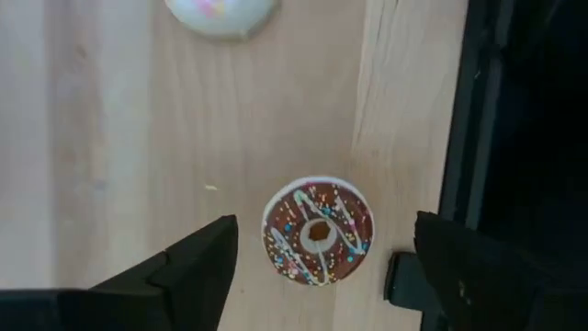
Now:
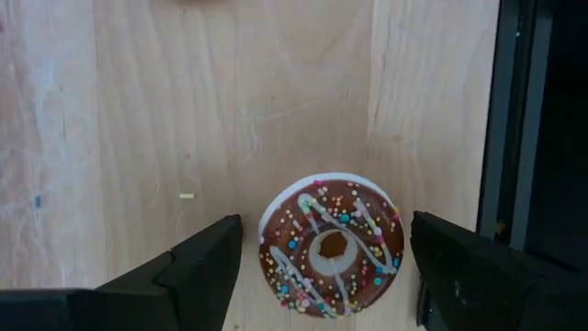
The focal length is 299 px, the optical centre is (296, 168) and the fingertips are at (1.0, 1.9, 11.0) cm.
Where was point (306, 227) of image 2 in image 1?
[298, 215]
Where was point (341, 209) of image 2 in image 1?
[325, 203]
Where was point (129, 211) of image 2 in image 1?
[168, 196]
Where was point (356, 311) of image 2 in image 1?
[332, 280]
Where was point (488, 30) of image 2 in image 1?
[451, 72]
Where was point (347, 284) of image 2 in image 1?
[327, 260]
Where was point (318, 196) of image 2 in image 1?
[308, 193]
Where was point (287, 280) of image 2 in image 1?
[282, 254]
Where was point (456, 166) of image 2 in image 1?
[421, 175]
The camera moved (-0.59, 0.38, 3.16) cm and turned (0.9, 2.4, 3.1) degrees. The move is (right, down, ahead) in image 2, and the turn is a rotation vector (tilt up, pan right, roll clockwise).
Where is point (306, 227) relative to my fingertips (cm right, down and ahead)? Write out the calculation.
In image 1: (298, 215)
Lens distortion: small
Corrected for the turn = (298, 215) rotated by (-0.9, -2.4, -3.1) degrees = (288, 220)
Disparity in x = 288 - 306 = -18 px
Pixels from centre = 288 - 296 = -8 px
Depth = (focal length × move right - pixels from centre × move ahead) / disparity = (299 × (-0.59) - (-8) × 3.16) / (-18) = (-176.41 - (-25.28)) / (-18) = -151.13 / (-18) = 8.4 cm
Right of the camera = (x - centre x) × depth / focal length = (306 - 296) × 8.4 / 299 = 0.3 cm
Down from the camera = (y - centre y) × depth / focal length = (227 - 168) × 8.4 / 299 = 1.7 cm
Offset = (right, down, depth) - fingertips = (0.3, 1.7, 8.4) - (1.0, 1.9, 11.0) = (-0.7, -0.2, -2.6) cm
Would the fingertips close on that exact spot? maybe
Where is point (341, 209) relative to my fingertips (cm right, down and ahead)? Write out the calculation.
In image 1: (325, 203)
Lens distortion: small
Corrected for the turn = (325, 203) rotated by (-0.9, -2.4, -3.1) degrees = (314, 206)
Disparity in x = 314 - 341 = -27 px
Pixels from centre = 314 - 296 = 18 px
Depth = (focal length × move right - pixels from centre × move ahead) / disparity = (299 × (-0.59) - 18 × 3.16) / (-27) = (-176.41 - 56.88) / (-27) = -233.29 / (-27) = 8.6 cm
Right of the camera = (x - centre x) × depth / focal length = (341 - 296) × 8.6 / 299 = 1.3 cm
Down from the camera = (y - centre y) × depth / focal length = (209 - 168) × 8.6 / 299 = 1.2 cm
Offset = (right, down, depth) - fingertips = (1.3, 1.2, 8.6) - (1.0, 1.9, 11.0) = (0.3, -0.7, -2.4) cm
Would the fingertips close on that exact spot? maybe
